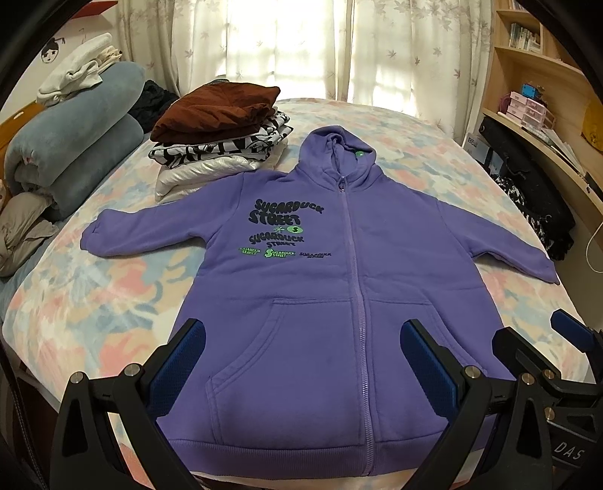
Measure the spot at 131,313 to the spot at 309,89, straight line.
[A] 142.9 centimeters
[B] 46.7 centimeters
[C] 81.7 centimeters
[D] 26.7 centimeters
A
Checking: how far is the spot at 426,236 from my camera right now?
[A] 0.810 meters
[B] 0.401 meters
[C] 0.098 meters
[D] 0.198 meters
B
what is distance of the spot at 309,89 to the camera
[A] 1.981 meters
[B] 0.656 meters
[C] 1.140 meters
C
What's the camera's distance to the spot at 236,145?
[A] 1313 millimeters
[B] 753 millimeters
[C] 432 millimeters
C
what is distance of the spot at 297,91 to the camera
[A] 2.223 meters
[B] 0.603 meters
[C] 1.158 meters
C
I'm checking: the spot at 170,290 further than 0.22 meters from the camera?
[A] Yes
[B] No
A
